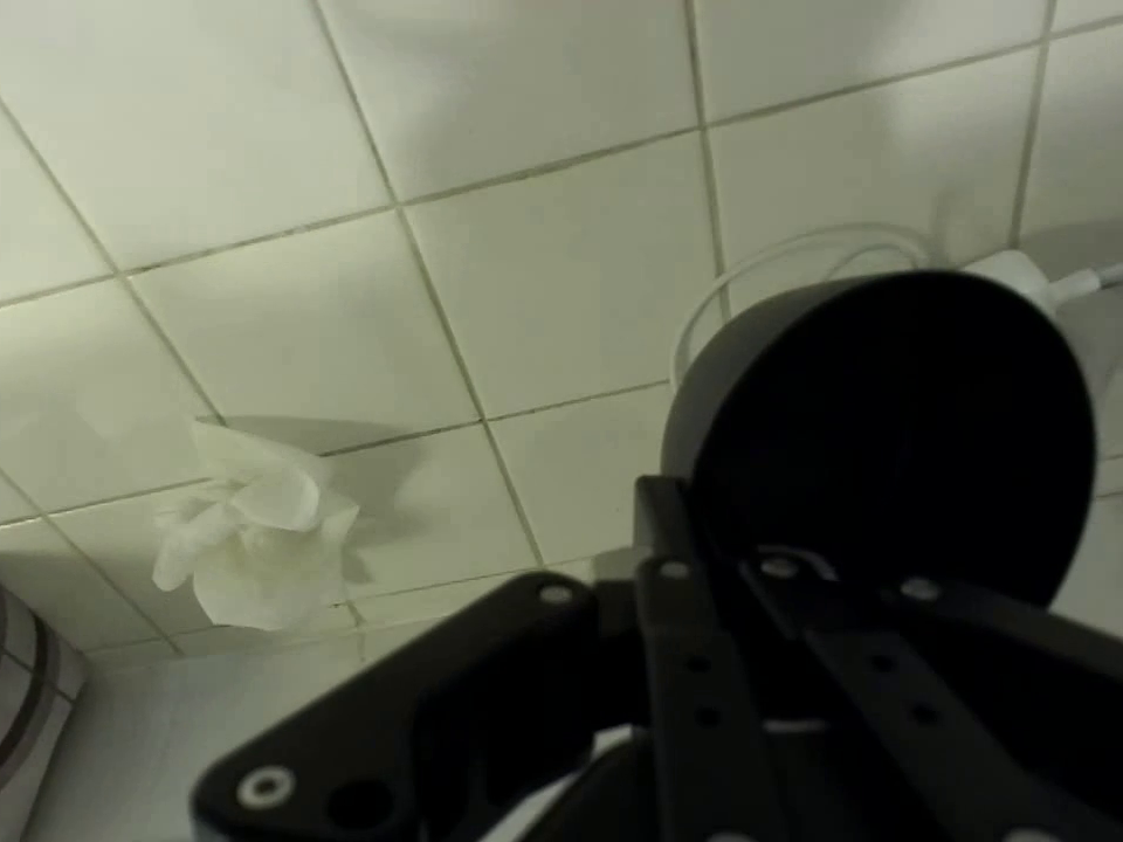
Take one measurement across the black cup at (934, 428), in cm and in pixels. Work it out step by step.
Actual span ≈ 8.2 cm
Edges: (677, 391), (1096, 452)
Apparent span = √((1096 - 677)² + (452 - 391)²) = 423 px
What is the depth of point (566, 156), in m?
0.301
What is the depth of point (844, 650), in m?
0.100
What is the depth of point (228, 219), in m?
0.313
